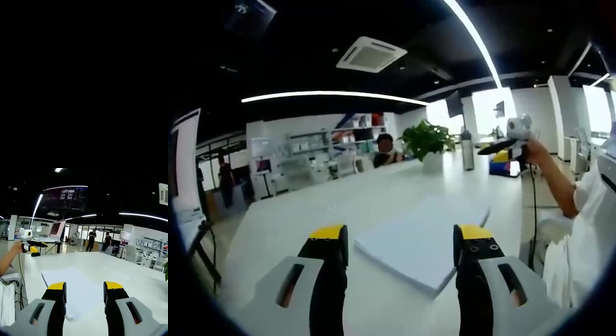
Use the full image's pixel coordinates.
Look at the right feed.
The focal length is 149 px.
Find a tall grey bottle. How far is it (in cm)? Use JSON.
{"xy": [468, 148], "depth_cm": 80.7}
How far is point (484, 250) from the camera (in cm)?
6.6
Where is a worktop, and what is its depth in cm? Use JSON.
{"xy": [308, 210], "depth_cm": 54.1}
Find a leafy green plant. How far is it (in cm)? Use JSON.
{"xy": [428, 138], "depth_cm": 87.8}
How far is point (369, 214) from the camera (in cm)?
47.5
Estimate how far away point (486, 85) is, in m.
4.162
